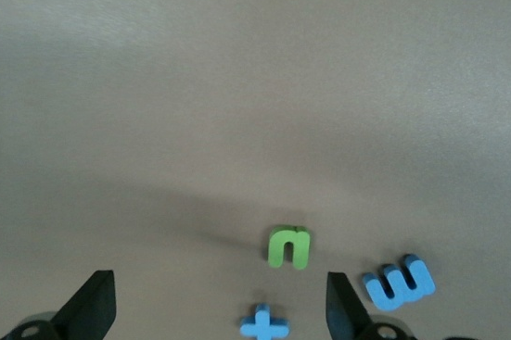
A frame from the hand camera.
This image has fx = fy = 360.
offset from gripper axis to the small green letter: 34mm to the right, 14mm up
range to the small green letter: 208mm
